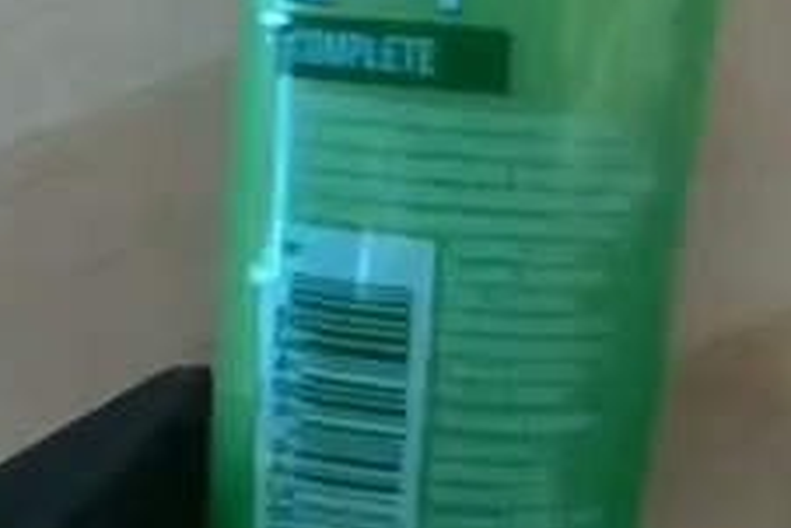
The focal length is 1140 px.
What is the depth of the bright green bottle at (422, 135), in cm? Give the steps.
Real size ~ 3.3 cm
Opposite edges: (236, 124), (694, 151)
Apparent size = sqrt((694 - 236)**2 + (151 - 124)**2) = 459 px
Distance = focal length * real size / apparent size = 1140 * 3.3 / 459 = 8.2 cm
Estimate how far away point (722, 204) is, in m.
0.108
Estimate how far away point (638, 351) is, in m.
0.085
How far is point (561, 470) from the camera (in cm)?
8.4
